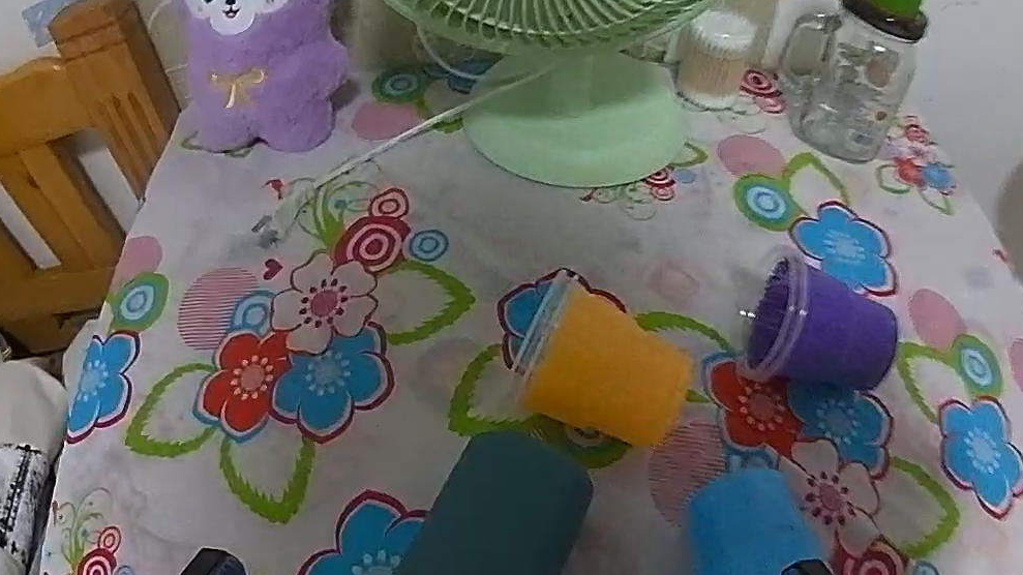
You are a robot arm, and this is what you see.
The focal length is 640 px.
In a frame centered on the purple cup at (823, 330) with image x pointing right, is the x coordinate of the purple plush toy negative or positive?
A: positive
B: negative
B: negative
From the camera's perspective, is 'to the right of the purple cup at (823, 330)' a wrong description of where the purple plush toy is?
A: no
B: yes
B: yes
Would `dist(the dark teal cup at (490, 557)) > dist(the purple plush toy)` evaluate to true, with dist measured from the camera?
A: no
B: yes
A: no
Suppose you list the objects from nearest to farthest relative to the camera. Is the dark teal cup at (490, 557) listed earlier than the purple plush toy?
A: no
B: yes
B: yes
